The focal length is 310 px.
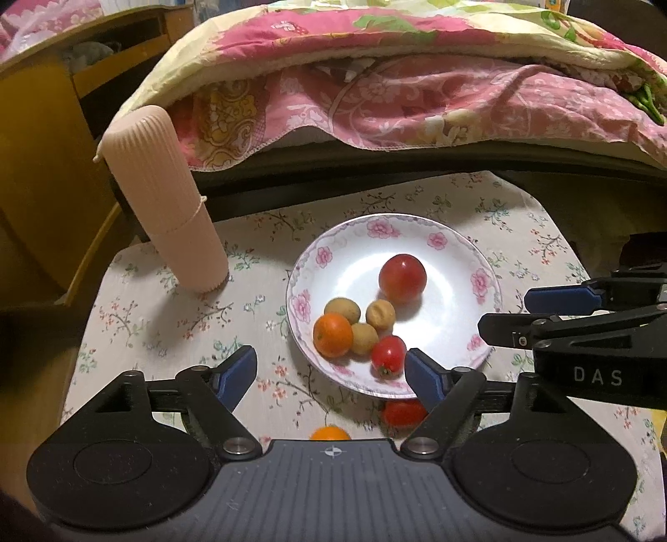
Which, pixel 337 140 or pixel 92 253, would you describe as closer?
pixel 337 140

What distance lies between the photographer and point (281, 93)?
0.244 m

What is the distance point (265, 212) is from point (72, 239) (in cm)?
53.8

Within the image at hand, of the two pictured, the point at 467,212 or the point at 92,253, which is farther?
the point at 92,253

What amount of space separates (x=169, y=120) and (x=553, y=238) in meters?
0.410

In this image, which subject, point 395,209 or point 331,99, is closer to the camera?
point 331,99

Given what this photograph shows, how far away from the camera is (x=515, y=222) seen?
32.8 centimetres

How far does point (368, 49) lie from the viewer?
0.778 feet

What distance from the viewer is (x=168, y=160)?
19.2 centimetres

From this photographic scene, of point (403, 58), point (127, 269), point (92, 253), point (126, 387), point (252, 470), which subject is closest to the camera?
point (252, 470)

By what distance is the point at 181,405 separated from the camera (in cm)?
8.4

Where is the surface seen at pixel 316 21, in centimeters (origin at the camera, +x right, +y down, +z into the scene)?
(-1.8, -28.5, 25.2)

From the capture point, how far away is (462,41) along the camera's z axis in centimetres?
24.5

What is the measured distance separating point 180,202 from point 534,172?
41.0cm

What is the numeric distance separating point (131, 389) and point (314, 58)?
0.292 meters

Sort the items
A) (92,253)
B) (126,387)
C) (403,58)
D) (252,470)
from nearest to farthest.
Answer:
1. (252,470)
2. (126,387)
3. (403,58)
4. (92,253)

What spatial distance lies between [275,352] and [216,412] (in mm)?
191

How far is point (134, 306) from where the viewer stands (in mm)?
298

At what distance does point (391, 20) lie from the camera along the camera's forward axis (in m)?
0.245

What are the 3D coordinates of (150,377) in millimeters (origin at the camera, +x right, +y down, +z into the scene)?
(-172, 90, 248)

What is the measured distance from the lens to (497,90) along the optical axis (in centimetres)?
25.4

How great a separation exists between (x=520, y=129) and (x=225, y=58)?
1.058ft

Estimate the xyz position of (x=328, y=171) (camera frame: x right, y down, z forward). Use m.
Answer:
(-0.005, -0.119, 0.322)
